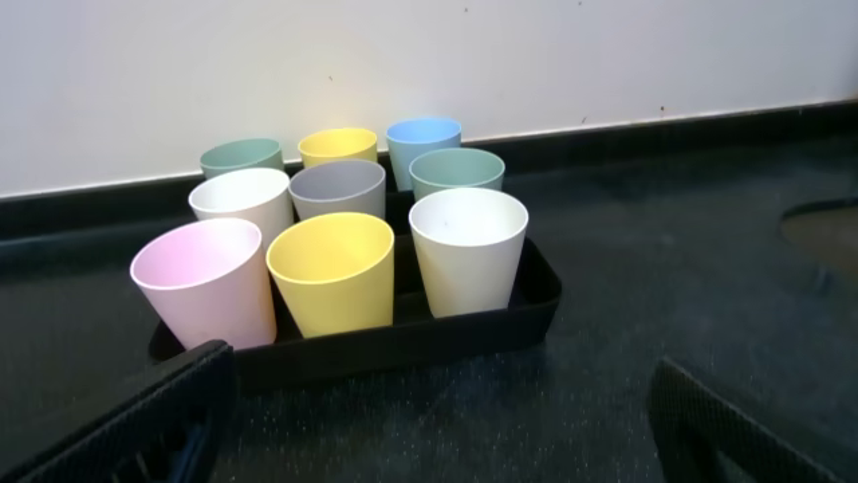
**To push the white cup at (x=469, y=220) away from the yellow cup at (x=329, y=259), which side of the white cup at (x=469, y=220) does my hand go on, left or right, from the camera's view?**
left

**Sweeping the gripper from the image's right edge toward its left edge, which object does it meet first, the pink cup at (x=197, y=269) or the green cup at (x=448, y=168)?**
the green cup

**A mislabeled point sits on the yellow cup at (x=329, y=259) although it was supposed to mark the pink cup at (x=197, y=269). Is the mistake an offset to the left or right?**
right

